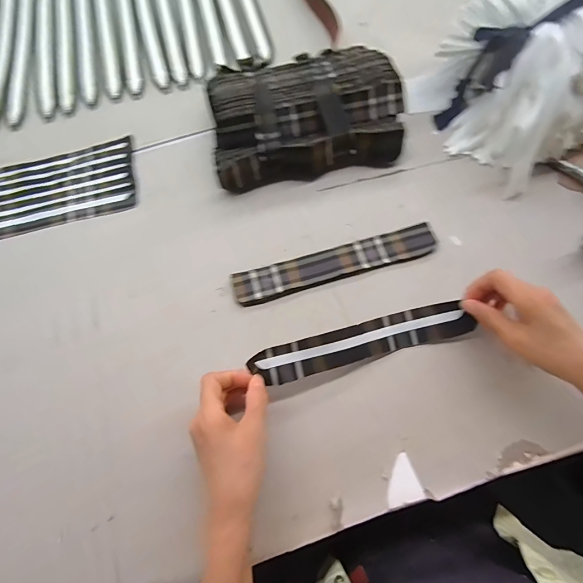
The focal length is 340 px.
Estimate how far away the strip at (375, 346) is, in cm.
36.4
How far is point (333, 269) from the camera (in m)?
0.417
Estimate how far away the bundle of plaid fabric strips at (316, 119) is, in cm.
48.3
